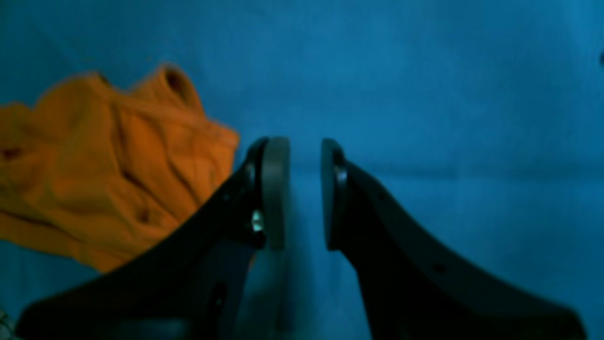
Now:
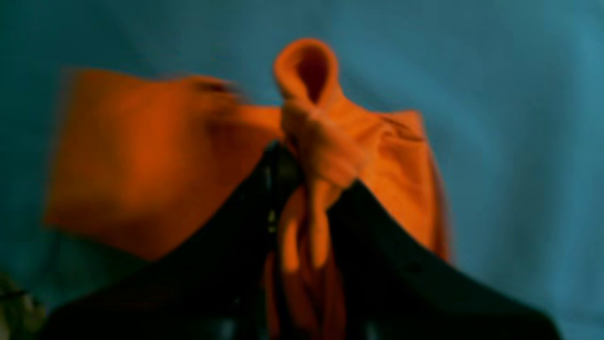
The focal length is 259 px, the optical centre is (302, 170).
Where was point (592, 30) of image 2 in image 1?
out of view
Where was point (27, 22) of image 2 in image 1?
out of view
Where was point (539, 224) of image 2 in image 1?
[482, 88]
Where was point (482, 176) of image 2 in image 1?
[402, 57]
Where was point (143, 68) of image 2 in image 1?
[67, 65]
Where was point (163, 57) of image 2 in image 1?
[81, 49]
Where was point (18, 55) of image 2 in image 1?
out of view
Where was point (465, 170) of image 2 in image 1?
[382, 56]
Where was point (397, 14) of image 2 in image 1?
out of view
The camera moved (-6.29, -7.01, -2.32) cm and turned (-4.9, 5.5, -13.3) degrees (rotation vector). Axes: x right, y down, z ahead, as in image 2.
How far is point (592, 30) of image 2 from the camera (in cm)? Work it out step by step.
In image 1: out of view, so can't triangulate
Estimated depth ≈ 16.4 cm
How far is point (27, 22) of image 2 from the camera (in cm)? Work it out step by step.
In image 1: out of view, so can't triangulate
Estimated depth ≈ 23.3 cm
